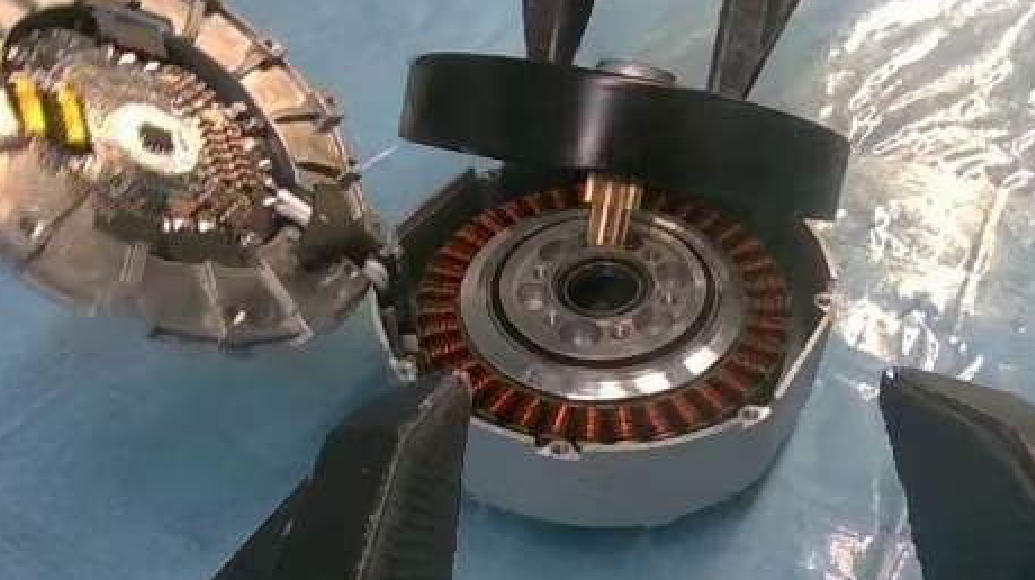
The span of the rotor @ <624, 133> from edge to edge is 0.6 in.
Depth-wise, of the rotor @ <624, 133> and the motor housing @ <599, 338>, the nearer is the rotor.
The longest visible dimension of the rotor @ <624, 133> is 3.2 in.
